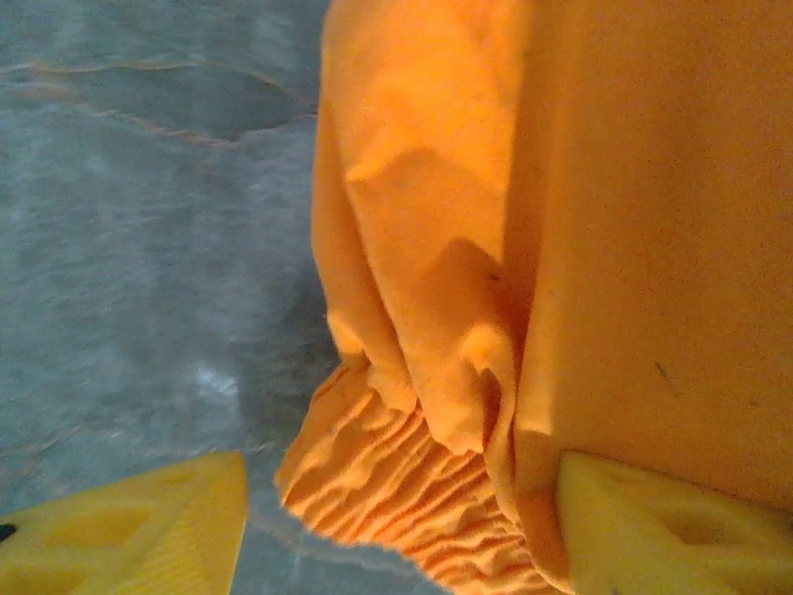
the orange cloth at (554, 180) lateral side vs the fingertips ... right
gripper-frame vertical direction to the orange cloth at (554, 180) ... up
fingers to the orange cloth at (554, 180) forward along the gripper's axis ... 0.6 inches
